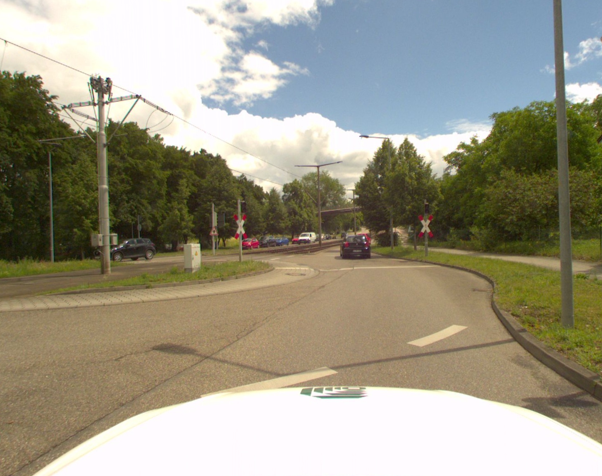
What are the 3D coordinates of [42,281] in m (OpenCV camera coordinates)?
(-9.02, 1.52, 14.81)

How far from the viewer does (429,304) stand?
857cm

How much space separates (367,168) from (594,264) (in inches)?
923

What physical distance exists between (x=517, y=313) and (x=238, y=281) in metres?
8.25

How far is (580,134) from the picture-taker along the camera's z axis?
26.1 m

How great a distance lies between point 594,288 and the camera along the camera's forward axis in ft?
27.6

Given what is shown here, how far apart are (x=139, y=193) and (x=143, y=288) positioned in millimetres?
39619

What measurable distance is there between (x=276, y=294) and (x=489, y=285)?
20.4 feet

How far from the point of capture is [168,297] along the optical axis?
33.0 feet

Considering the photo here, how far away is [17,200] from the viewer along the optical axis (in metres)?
35.0

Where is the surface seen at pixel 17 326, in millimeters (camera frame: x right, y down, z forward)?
(-4875, 1506, 7316)

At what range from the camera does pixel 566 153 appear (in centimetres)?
602

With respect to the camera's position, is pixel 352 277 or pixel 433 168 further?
pixel 433 168

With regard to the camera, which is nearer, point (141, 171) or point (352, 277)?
point (352, 277)

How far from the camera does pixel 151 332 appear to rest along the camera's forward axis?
21.8 feet

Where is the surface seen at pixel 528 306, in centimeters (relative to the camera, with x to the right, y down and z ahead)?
(422, 125, 716)

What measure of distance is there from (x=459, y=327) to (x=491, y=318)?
3.63 feet

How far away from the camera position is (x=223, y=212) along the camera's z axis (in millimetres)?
50141

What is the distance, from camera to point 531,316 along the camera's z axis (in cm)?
667

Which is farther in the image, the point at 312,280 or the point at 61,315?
the point at 312,280

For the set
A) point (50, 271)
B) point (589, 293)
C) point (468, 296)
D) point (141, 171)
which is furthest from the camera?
point (141, 171)

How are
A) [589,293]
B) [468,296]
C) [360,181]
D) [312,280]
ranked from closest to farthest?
[589,293]
[468,296]
[312,280]
[360,181]

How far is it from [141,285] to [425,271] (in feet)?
34.9
